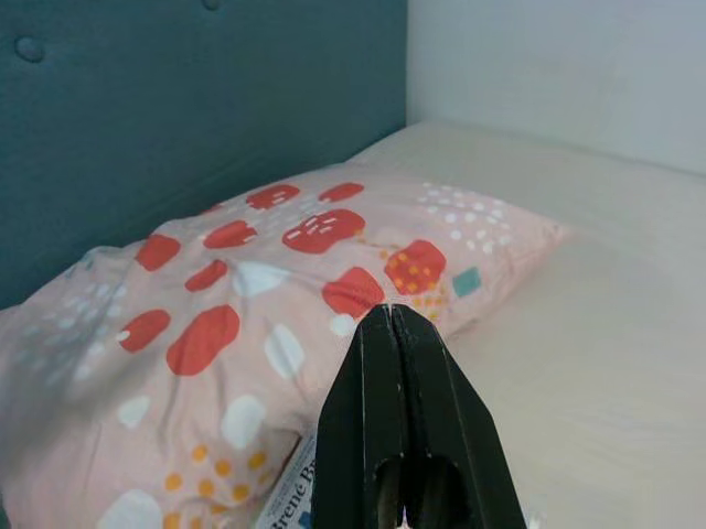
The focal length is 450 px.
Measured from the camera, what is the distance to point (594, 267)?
1.918 ft

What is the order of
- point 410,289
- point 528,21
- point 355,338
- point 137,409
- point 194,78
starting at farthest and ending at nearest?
point 528,21 > point 194,78 > point 410,289 > point 137,409 > point 355,338

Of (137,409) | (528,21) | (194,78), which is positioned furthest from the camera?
(528,21)

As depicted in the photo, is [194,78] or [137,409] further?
[194,78]

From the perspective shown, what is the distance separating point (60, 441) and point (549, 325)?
19.26 inches

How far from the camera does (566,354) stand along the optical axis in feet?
1.581

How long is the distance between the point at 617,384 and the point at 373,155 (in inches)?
23.19

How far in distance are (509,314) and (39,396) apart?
480mm

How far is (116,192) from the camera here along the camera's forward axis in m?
0.560

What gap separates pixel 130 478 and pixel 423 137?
0.777 metres

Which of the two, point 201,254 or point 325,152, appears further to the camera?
point 325,152

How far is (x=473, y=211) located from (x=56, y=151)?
0.472m

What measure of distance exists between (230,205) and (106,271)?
0.553ft

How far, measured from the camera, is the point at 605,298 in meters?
0.540

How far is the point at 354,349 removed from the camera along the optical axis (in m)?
0.090

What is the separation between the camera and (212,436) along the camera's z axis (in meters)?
0.365

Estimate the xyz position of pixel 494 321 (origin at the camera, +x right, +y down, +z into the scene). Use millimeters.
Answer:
(166, 70, 527)

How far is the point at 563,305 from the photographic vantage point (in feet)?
1.756

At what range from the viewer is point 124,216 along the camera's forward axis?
0.582m

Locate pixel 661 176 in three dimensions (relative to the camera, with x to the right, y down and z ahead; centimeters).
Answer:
(52.4, -14.3, 76.4)

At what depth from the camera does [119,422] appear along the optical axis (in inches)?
14.32

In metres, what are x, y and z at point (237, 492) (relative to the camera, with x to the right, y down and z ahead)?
(-0.094, 0.189, 0.368)

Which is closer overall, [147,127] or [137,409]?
[137,409]
